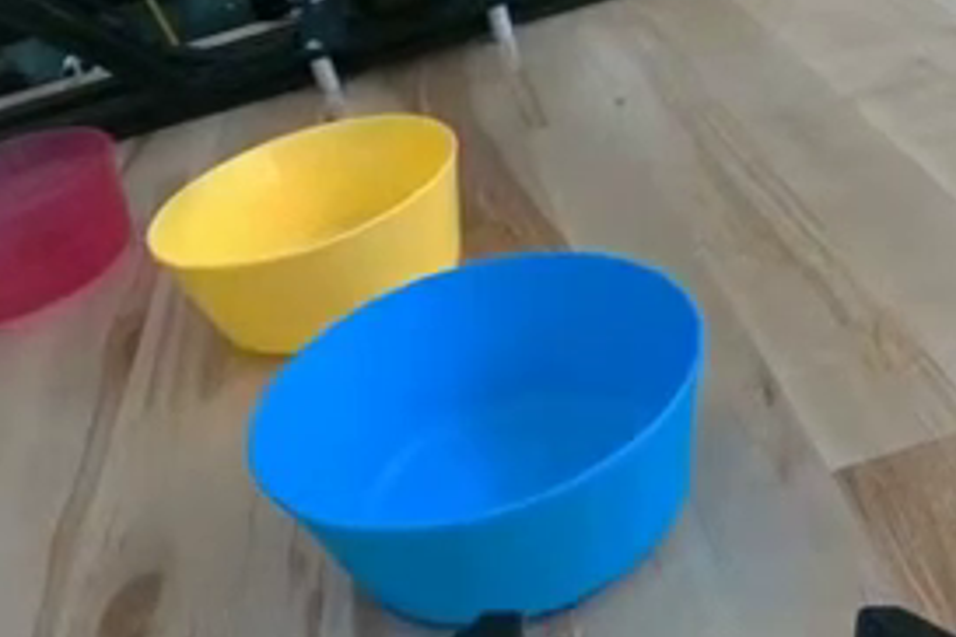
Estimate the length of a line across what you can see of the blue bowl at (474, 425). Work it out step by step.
Real span ~ 10.9 cm
Opposite edges: (254, 468), (692, 413)
Span in the image = sqrt((692 - 254)**2 + (468 - 413)**2) = 441 px
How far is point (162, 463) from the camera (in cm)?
38.1
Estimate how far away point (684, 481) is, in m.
0.289
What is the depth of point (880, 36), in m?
0.540
